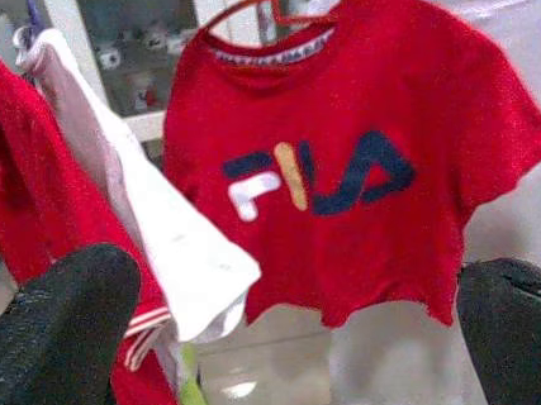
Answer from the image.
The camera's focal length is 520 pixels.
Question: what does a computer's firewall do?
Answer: it filters network traffic to block unwanted connections.

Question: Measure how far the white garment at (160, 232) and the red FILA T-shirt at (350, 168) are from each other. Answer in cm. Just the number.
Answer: 25.4

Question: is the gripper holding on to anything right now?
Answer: it doesn't look like it's gripping anything, its fingers are wide open.

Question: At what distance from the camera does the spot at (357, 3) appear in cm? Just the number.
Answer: 47.9

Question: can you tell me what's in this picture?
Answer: a red t-shirt with a big logo hangs on a hanger next to some white and red clothes, with a glass-fronted cabinet behind and dark gripper fingers at the bottom corners.

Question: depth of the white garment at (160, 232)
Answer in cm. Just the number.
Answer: 37.0

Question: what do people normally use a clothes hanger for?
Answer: hanging up clothes

